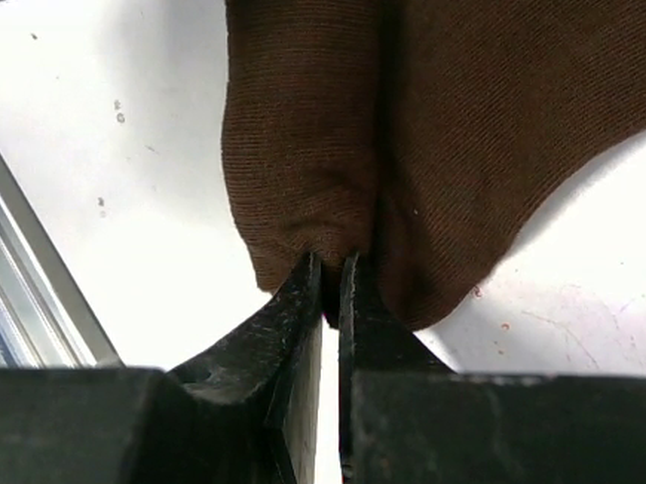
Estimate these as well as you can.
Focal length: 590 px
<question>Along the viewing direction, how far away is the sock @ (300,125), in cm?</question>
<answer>Roughly 13.8 centimetres.</answer>
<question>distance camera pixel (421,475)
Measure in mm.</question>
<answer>Roughly 31 millimetres.</answer>
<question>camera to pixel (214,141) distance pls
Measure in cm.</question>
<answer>Roughly 19.6 centimetres.</answer>
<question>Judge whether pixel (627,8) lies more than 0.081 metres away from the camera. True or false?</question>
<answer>True.</answer>
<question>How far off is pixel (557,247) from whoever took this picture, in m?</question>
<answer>Roughly 0.136 metres.</answer>
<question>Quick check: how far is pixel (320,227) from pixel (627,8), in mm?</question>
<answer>Roughly 83 millimetres.</answer>
